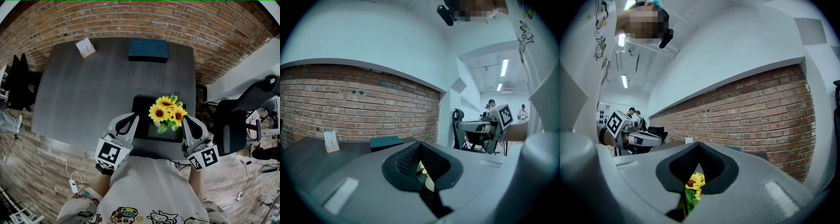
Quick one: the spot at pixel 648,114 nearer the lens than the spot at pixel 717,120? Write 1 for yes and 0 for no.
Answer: 0
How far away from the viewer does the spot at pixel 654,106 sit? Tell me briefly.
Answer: It's roughly 213 cm from the lens.
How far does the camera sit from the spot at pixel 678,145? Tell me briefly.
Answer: Maybe 87 cm.
